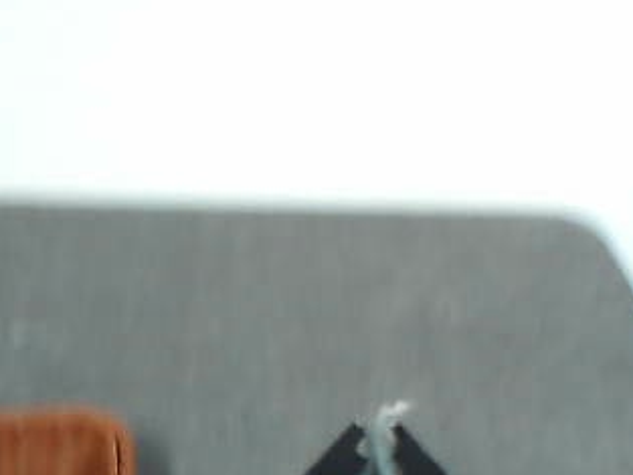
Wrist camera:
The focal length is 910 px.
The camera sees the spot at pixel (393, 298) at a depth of 31.1 in.
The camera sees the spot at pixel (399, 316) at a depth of 30.3 in.
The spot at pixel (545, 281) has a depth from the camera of 32.6 in.
